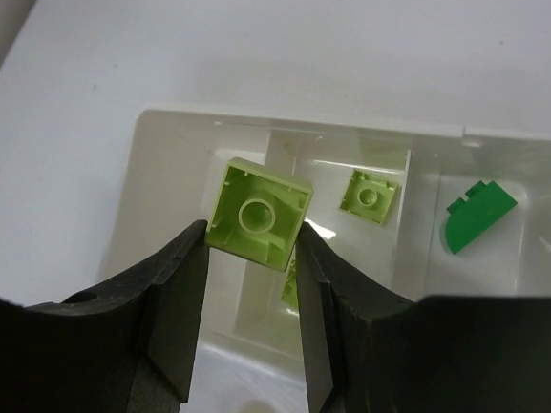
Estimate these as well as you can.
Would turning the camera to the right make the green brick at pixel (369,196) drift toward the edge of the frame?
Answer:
no
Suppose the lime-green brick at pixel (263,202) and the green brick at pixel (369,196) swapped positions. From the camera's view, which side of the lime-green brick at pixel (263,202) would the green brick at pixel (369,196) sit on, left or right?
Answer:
left
